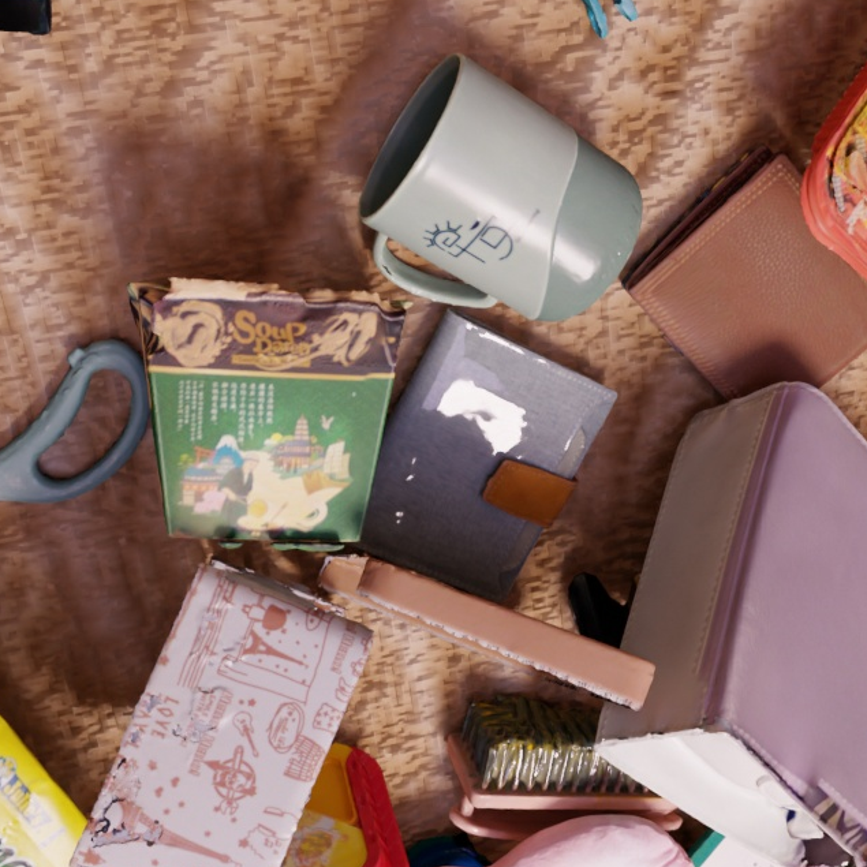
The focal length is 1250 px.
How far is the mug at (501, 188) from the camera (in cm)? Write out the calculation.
Edge pixels: (386, 137), (610, 286)
Actual size parallel to the image plane ≈ 12.2 cm
Size in the image = √((610 - 386)² + (286 - 137)²) = 269 px
Distance = focal length · actual size / size in the image = 1250 · 12.2 / 269 = 56.7 cm
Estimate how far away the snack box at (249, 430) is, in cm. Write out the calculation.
Edge pixels: (132, 310), (404, 310)
Actual size parallel to the image plane ≈ 11.8 cm
Size in the image = 404 - 132 = 272 px
Distance = focal length · actual size / size in the image = 1250 · 11.8 / 272 = 54.2 cm
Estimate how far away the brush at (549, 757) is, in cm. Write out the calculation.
Edge pixels: (453, 821), (675, 807)
Actual size parallel to the image plane ≈ 12.5 cm
Size in the image = √((675 - 453)² + (821 - 807)²) = 222 px
Distance = focal length · actual size / size in the image = 1250 · 12.5 / 222 = 70.4 cm
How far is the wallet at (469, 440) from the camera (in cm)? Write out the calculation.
Edge pixels: (530, 351), (416, 573)
Actual size parallel to the image plane ≈ 12.6 cm
Size in the image = √((530 - 416)² + (573 - 351)²) = 250 px
Distance = focal length · actual size / size in the image = 1250 · 12.6 / 250 = 63.0 cm
